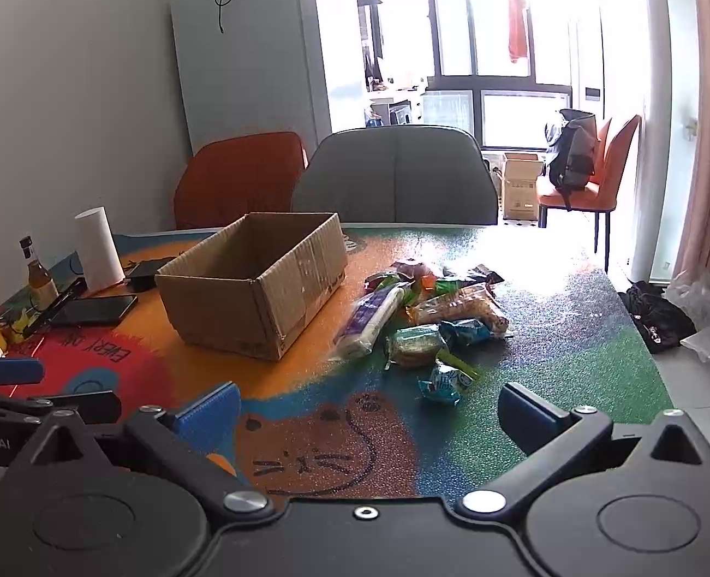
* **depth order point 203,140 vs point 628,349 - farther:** Point 203,140
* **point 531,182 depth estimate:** 2.5 metres
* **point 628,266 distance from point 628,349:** 1.8 metres
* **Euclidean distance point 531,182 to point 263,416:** 2.6 metres
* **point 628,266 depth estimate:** 1.8 metres
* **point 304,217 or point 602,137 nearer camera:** Point 304,217
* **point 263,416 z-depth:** 0.4 metres
